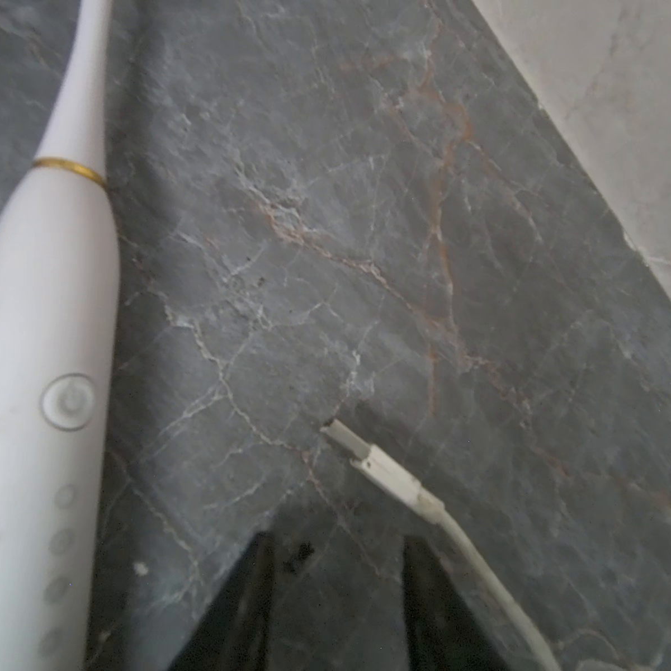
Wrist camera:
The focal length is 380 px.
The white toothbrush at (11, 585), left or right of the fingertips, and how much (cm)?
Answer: Left: 5.9 centimetres
